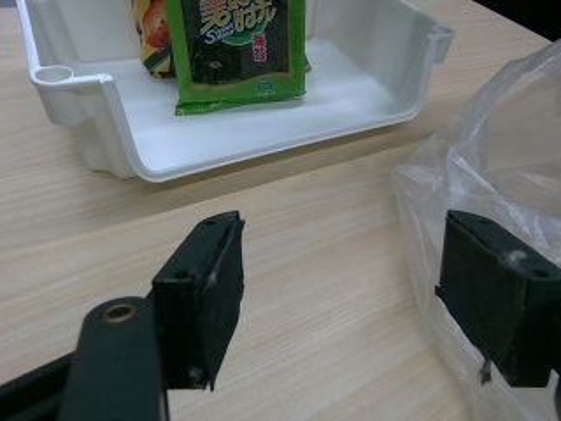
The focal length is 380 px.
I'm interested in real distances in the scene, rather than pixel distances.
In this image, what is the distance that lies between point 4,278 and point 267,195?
0.499 ft

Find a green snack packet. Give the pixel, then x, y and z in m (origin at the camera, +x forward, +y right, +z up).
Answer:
(235, 44), at (0.297, -0.034, 0.128)

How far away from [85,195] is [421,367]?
0.22 meters

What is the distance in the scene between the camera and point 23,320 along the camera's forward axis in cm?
19.3

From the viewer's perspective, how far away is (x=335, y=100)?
354mm

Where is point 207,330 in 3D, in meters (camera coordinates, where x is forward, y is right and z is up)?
(0.075, -0.014, -0.023)

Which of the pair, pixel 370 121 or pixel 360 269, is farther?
pixel 370 121

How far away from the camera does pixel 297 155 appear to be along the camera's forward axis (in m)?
0.30

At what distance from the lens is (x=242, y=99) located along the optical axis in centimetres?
32.2

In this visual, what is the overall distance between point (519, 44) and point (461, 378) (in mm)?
534

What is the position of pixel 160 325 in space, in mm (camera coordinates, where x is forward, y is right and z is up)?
(72, -22, -21)

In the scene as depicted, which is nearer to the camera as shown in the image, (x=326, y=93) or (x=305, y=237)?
(x=305, y=237)

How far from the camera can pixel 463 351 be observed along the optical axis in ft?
0.60

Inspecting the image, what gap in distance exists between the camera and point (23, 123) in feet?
0.97

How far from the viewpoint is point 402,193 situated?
25.2cm

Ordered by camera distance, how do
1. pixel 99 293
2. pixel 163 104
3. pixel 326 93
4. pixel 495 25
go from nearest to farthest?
pixel 99 293 < pixel 163 104 < pixel 326 93 < pixel 495 25

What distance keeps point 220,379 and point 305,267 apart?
0.08 meters

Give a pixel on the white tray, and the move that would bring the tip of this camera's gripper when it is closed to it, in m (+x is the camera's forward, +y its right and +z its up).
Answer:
[205,132], offset (0.193, -0.077, 0.069)

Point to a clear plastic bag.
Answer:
(556, 158)

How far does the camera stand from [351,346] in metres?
0.20
